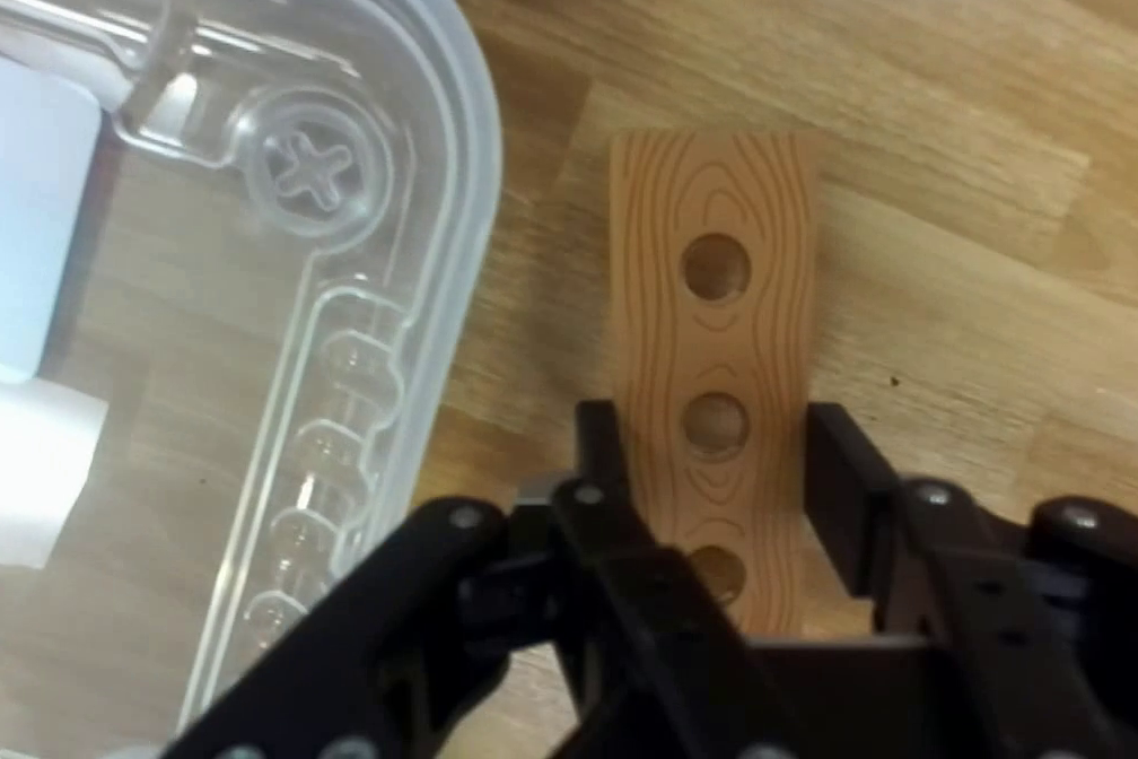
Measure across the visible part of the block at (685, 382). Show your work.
True span ≈ 3.9 cm
Edges: (611, 382), (807, 382)
Span in the image = 807 - 611 = 196 px
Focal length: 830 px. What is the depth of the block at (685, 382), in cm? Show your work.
Depth = focal length * true span / span in the image = 830 * 3.9 / 196 = 16.5 cm
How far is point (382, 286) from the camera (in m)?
0.180
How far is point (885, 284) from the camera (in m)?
0.181
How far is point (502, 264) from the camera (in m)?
0.180
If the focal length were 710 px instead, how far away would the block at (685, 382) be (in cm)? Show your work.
Depth = focal length * true span / span in the image = 710 * 3.9 / 196 = 14.1 cm
